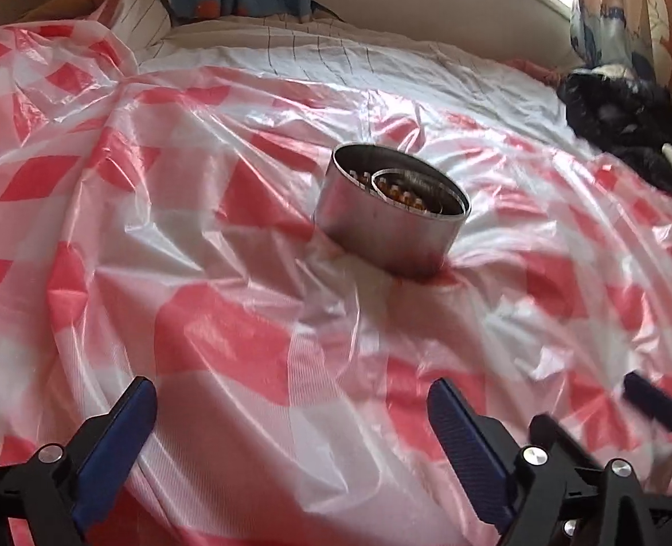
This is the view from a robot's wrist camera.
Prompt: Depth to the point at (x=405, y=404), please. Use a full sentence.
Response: The z-distance from the camera to the point at (x=405, y=404) is 14.7 cm.

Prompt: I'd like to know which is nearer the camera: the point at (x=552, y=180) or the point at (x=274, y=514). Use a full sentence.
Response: Comparing how far the point at (x=552, y=180) and the point at (x=274, y=514) are from the camera, the nearer is the point at (x=274, y=514).

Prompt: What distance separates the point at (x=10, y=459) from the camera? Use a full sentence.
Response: The scene depth at the point at (x=10, y=459) is 7.1 cm.

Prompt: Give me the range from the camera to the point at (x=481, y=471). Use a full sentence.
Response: The scene depth at the point at (x=481, y=471) is 7.6 cm.

